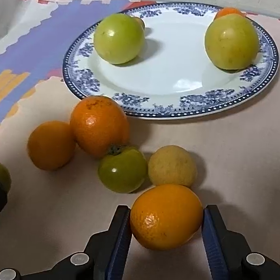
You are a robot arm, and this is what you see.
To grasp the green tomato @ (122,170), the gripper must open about 1.2 inches.
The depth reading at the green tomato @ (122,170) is 5.4 inches.
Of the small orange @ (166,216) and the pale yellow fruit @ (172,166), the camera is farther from the pale yellow fruit.
